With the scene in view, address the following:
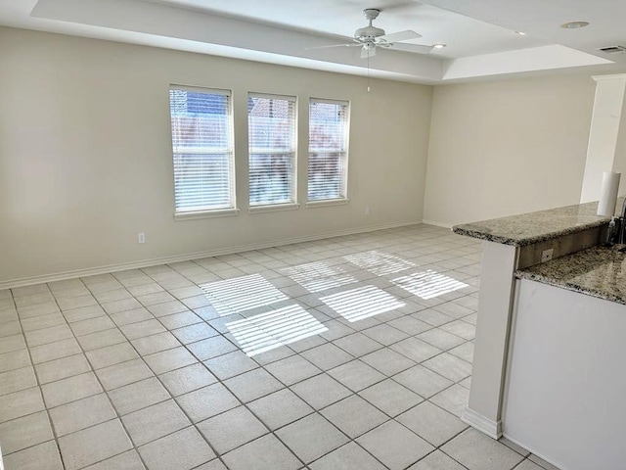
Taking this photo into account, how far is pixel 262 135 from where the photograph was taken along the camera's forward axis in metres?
5.53

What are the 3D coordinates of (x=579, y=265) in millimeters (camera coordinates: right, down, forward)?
(1368, 158, 2158)

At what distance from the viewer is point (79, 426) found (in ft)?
7.29

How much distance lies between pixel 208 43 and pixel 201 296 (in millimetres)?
2531

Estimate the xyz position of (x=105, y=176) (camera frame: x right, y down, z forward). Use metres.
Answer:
(-2.21, -0.62, 4.47)

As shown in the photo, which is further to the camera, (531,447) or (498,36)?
(498,36)

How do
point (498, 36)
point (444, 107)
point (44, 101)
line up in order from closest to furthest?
point (44, 101) → point (498, 36) → point (444, 107)

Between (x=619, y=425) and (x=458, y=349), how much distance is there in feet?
4.43

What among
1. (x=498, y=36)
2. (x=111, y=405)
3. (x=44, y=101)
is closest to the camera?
(x=111, y=405)

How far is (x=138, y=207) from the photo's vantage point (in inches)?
186

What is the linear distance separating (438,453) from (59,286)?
3.86 meters

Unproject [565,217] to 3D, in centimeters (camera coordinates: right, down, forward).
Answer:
(156, -11, 260)

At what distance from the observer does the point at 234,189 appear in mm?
5395

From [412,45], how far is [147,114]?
292 cm

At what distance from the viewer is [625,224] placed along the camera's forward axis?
254 cm

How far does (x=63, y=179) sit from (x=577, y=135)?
629 centimetres

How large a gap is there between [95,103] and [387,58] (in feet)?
12.1

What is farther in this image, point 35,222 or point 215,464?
point 35,222

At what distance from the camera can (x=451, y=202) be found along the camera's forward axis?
7297 millimetres

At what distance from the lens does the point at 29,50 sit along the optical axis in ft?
12.8

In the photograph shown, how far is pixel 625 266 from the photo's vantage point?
2.16 m

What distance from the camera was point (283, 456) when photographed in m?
2.03

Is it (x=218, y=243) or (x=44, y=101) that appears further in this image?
(x=218, y=243)
